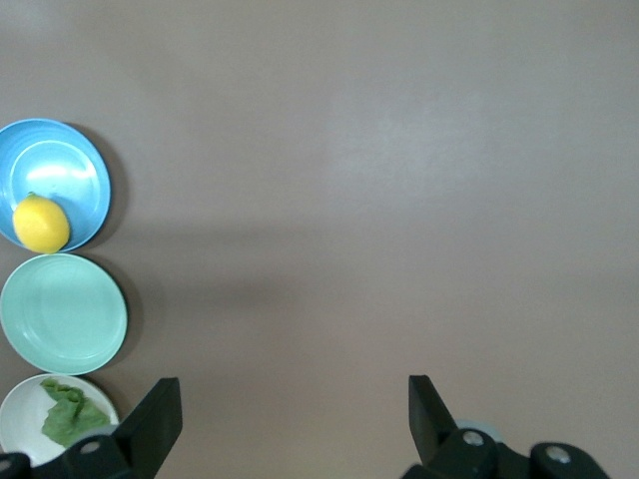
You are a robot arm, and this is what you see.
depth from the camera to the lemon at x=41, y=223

53.8 cm.

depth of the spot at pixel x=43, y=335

61.0 cm.

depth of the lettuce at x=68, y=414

61.5 cm.

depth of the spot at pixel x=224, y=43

55.2 cm.

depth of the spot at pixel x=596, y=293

58.9 cm.

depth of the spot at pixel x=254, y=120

56.7 cm.

